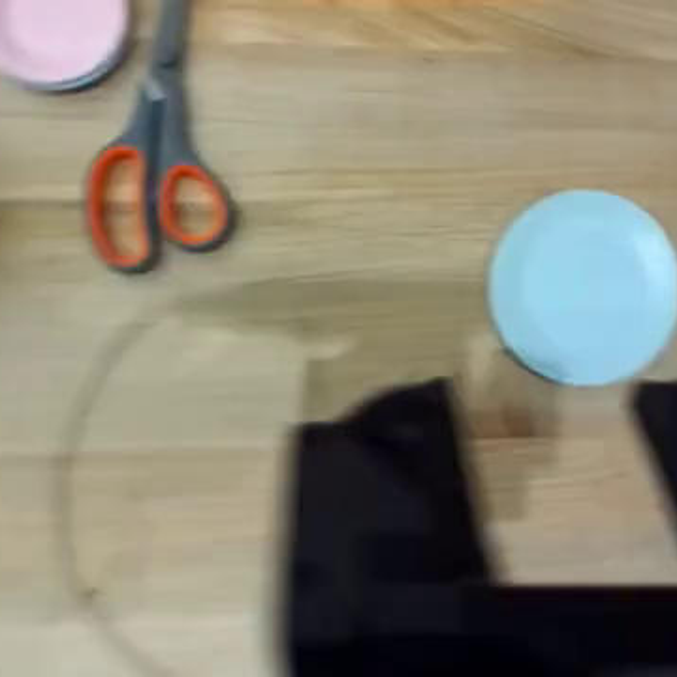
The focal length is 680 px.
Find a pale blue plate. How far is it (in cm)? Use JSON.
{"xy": [585, 288], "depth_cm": 40.3}
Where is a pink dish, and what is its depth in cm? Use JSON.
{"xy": [51, 36], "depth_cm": 37.2}
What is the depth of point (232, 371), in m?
0.38
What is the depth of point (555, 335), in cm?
40.1
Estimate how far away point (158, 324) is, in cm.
38.1
